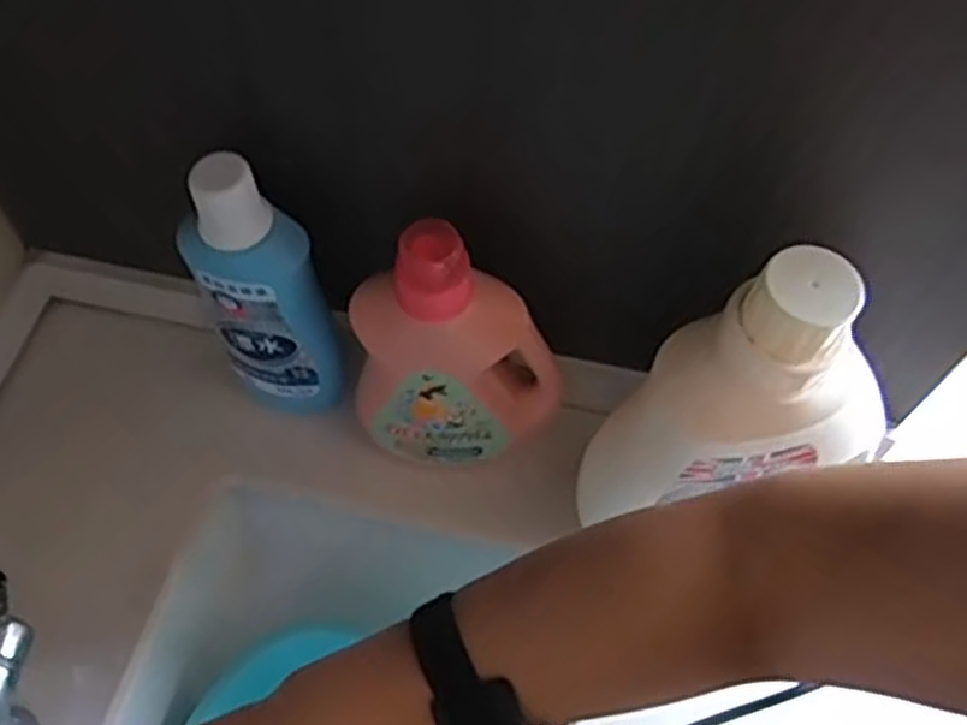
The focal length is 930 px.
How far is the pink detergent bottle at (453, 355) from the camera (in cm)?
60.9
